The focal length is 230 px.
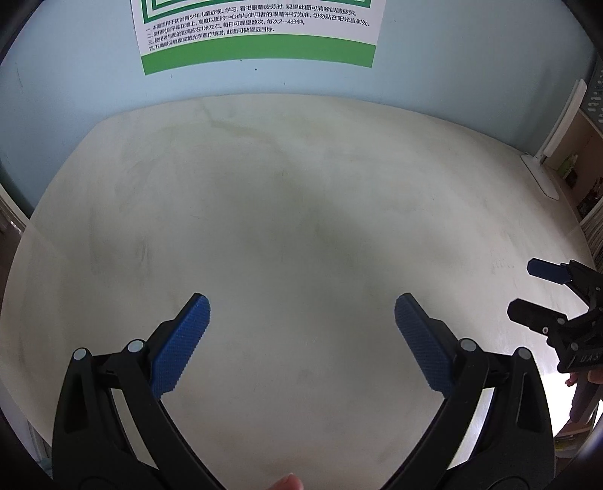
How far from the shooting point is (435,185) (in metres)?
0.28

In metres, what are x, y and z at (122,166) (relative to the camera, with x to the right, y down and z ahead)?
(-0.282, -0.107, 0.270)

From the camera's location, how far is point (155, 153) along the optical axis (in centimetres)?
28.4

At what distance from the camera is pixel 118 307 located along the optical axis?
6.51 inches

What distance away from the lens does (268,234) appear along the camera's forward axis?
221 mm

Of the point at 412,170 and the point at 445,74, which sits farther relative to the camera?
the point at 445,74

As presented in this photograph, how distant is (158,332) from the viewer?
0.234ft

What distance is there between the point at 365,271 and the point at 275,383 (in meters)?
0.12

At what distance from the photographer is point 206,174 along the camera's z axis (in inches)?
10.31

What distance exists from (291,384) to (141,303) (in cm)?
15.2

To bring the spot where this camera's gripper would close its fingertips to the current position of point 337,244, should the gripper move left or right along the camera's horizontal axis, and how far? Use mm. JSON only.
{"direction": "right", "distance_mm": 32}

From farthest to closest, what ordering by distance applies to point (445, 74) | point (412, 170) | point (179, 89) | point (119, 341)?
point (179, 89) → point (445, 74) → point (412, 170) → point (119, 341)

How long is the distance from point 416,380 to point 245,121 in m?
0.40

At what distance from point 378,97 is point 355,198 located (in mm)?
304

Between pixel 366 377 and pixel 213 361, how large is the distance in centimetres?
12.2

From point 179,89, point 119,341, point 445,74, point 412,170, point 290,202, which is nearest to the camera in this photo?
point 119,341

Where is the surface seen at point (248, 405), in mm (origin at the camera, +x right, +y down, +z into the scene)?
(-41, 128, 139)

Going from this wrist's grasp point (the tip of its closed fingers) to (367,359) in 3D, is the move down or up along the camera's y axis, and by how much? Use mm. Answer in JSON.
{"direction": "down", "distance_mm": 64}

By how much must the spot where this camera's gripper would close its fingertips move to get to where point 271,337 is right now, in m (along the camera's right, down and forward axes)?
(-0.025, 0.046, 0.040)

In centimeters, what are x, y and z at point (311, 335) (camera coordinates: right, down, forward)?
(0.6, 7.9, 17.3)

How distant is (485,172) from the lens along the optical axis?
1.049 feet

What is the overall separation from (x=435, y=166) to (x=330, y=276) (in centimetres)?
24.8

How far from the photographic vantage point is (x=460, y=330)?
176 mm

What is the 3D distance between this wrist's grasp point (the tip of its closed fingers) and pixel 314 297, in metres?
0.06

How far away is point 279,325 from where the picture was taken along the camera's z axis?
0.578ft

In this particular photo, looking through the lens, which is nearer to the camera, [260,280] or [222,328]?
[222,328]

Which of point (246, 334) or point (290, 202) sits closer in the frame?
point (246, 334)
